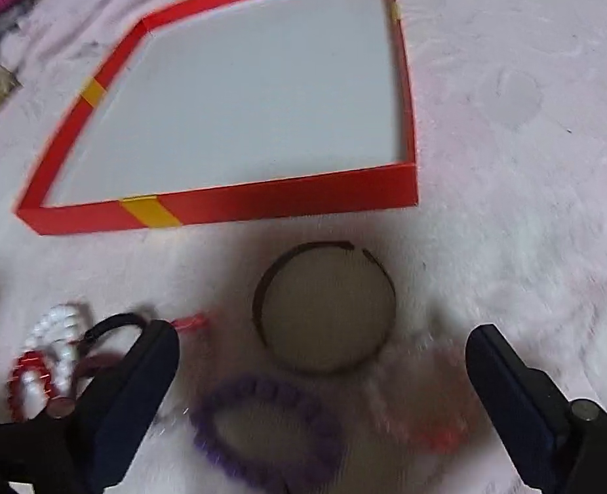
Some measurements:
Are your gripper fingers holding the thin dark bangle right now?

No, the bangle is lying on the surface between your open fingers.

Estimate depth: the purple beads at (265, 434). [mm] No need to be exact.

around 150 mm

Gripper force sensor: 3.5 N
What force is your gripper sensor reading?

3.5 N

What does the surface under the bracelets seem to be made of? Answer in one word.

Fabric

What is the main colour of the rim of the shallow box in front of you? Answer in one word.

Red

